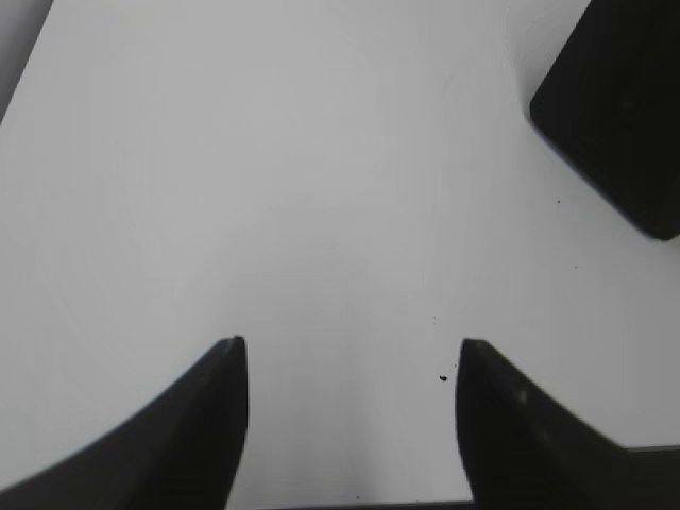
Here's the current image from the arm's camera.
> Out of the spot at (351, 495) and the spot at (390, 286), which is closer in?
the spot at (351, 495)
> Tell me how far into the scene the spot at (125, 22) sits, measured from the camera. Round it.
roughly 53 cm
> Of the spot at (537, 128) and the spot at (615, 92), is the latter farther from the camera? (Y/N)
N
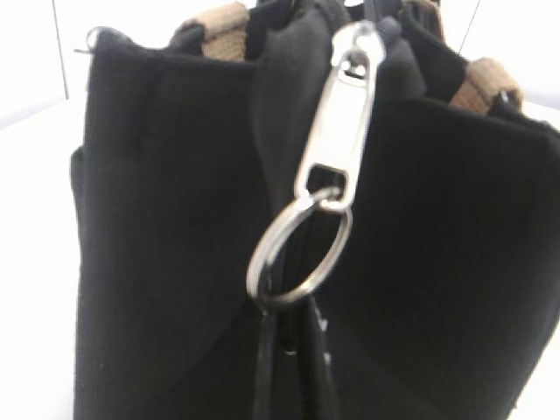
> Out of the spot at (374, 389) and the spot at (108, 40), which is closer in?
the spot at (374, 389)
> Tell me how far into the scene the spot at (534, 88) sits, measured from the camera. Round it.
roughly 85 cm
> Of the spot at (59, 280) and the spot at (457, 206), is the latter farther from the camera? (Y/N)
N
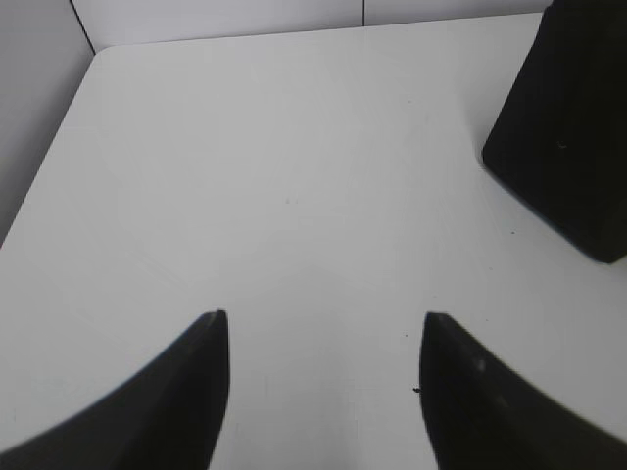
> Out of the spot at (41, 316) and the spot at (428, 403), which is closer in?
the spot at (428, 403)
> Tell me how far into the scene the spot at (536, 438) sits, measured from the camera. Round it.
roughly 7 cm
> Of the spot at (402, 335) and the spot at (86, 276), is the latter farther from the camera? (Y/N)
Y
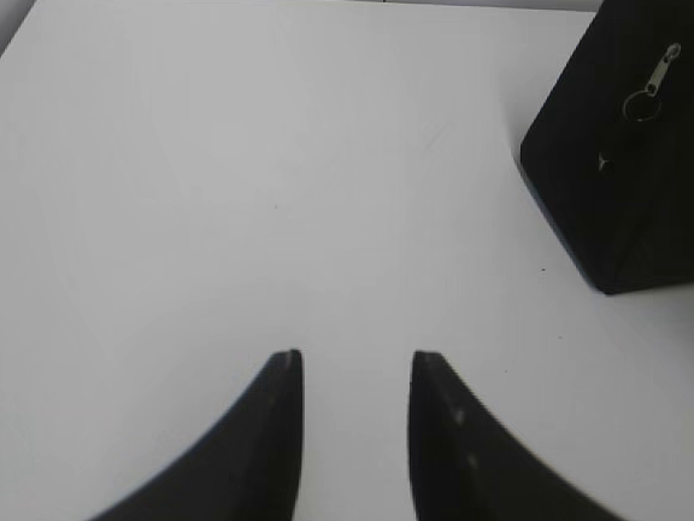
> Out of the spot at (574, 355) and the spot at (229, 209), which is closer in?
the spot at (574, 355)
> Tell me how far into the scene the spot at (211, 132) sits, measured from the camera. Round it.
roughly 50 cm
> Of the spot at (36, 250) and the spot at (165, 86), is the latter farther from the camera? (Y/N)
Y
